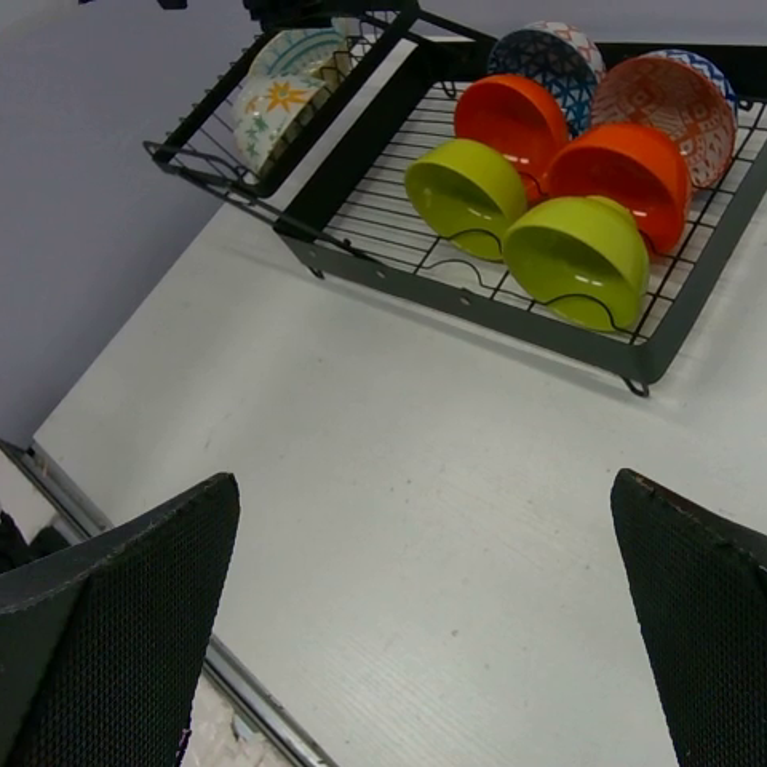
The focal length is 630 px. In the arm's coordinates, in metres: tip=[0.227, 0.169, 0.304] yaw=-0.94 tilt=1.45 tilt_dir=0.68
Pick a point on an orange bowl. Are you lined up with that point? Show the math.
Orange bowl: at (630, 163)
Going straight down, the gripper lands at: (628, 658)
Offset right in the picture ≈ 0.068 m
Offset up in the picture ≈ 0.296 m
Picture right, in the arm's axes = (cos(yaw), sin(yaw)) = (cos(-0.94), sin(-0.94)) = (0.590, -0.808)
Picture up, in the arm's axes = (-sin(yaw), cos(yaw)) = (0.808, 0.590)
Move = offset right × picture right + offset up × picture up = 0.068 × (0.590, -0.808) + 0.296 × (0.808, 0.590) = (0.279, 0.120) m
Goal = tip + move = (0.227, 0.169) + (0.279, 0.120) = (0.506, 0.289) m
Distance to move = √(0.279² + 0.120²) = 0.304 m
Lined up (within 0.02 m)? 0.304 ≥ 0.02, so no
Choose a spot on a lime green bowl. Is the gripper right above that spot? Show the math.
Lime green bowl: at (459, 211)
Going straight down, the gripper lands at: (628, 658)
Offset right in the picture ≈ -0.078 m
Offset up in the picture ≈ 0.369 m
Picture right, in the arm's axes = (cos(yaw), sin(yaw)) = (cos(-0.94), sin(-0.94)) = (0.590, -0.808)
Picture up, in the arm's axes = (-sin(yaw), cos(yaw)) = (0.808, 0.590)
Move = offset right × picture right + offset up × picture up = -0.078 × (0.590, -0.808) + 0.369 × (0.808, 0.590) = (0.252, 0.281) m
Goal = tip + move = (0.227, 0.169) + (0.252, 0.281) = (0.479, 0.450) m
Distance to move = √(0.252² + 0.281²) = 0.377 m
Lined up (within 0.02 m)? 0.377 ≥ 0.02, so no
